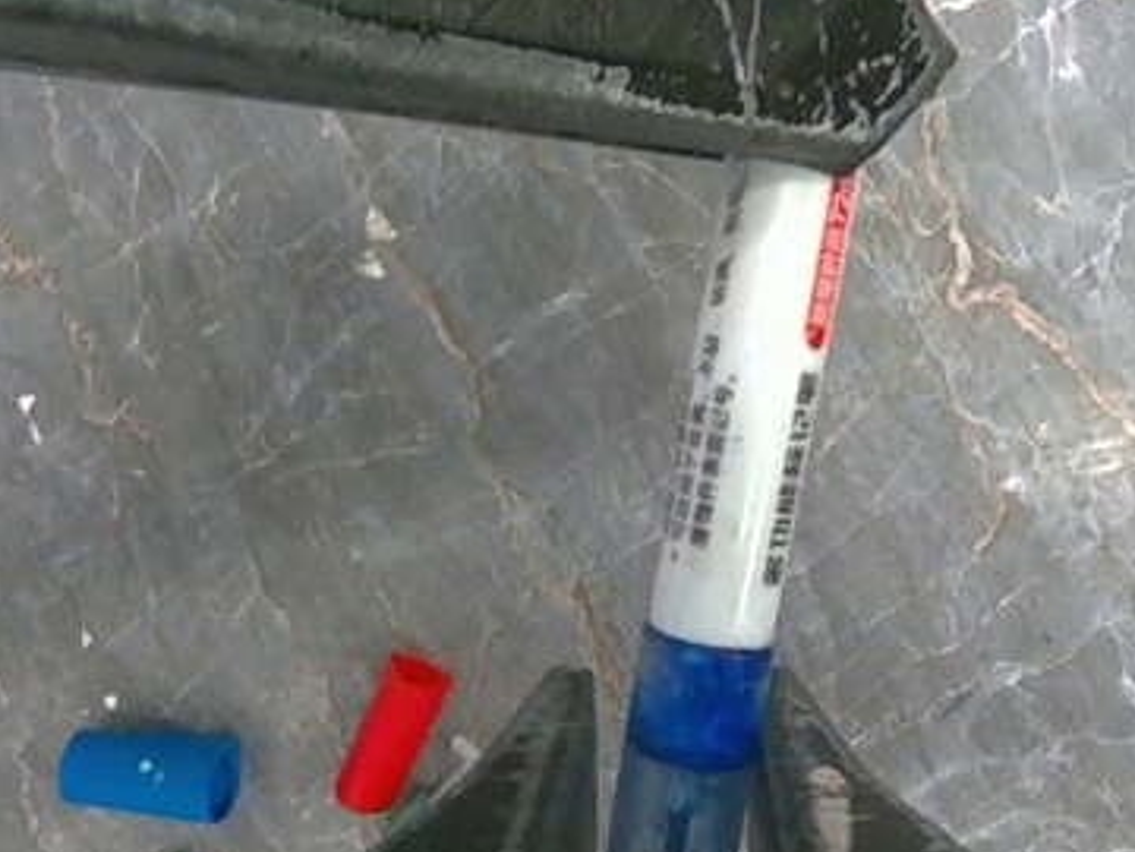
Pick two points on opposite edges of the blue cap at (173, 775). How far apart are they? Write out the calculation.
Actual span ≈ 3.4 cm
Endpoints: (60, 769), (236, 779)
Span in the image = √((236 − 60)² + (779 − 769)²) = 176 px
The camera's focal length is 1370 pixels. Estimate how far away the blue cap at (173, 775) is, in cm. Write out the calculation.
Distance = focal length × actual span / span in the image = 1370 × 3.4 / 176 = 26.5 cm
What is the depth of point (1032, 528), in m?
0.24
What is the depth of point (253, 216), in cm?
24.5
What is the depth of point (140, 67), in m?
0.07
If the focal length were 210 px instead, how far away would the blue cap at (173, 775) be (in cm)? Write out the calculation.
Distance = focal length × actual span / span in the image = 210 × 3.4 / 176 = 4.1 cm
